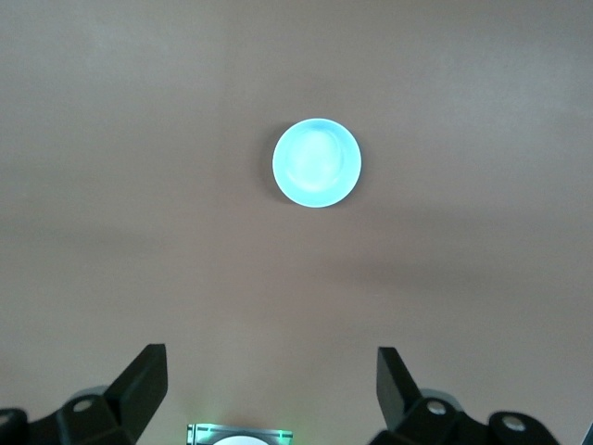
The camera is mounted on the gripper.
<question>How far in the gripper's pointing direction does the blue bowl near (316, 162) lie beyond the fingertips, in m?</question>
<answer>0.370 meters</answer>
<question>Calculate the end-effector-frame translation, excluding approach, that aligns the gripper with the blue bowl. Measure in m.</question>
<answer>right 0.040 meters, then up 0.106 meters</answer>
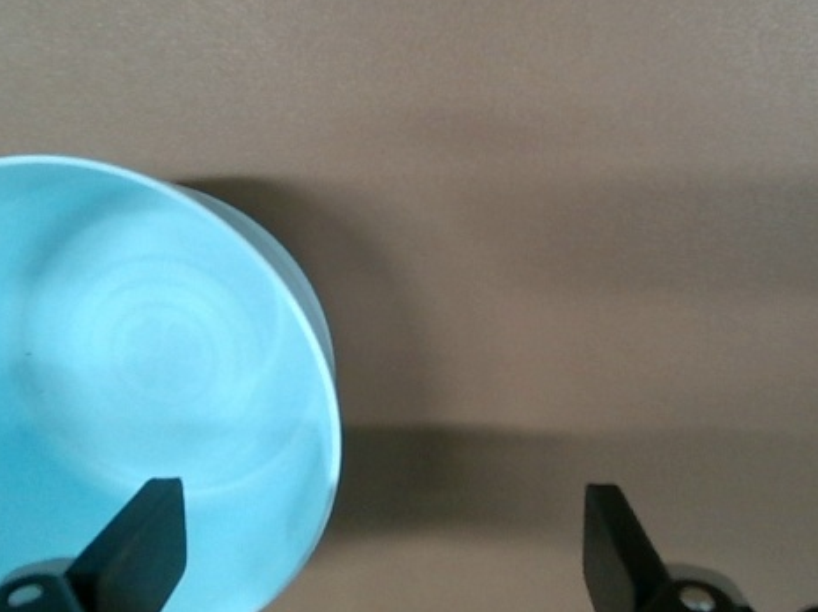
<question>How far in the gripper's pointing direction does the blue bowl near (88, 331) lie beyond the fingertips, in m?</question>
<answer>0.029 meters</answer>
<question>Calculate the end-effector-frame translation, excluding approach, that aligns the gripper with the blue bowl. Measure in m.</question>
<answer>left 0.085 meters, then up 0.034 meters</answer>
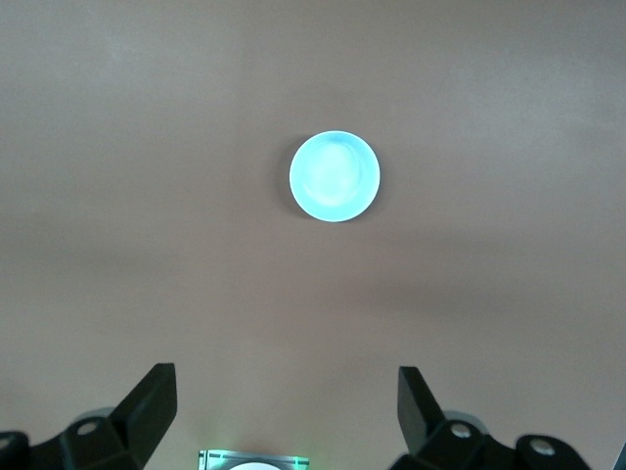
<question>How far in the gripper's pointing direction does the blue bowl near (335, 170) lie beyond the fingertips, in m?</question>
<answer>0.385 meters</answer>
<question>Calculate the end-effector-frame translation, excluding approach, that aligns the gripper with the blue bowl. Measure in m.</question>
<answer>right 0.043 meters, then up 0.108 meters</answer>
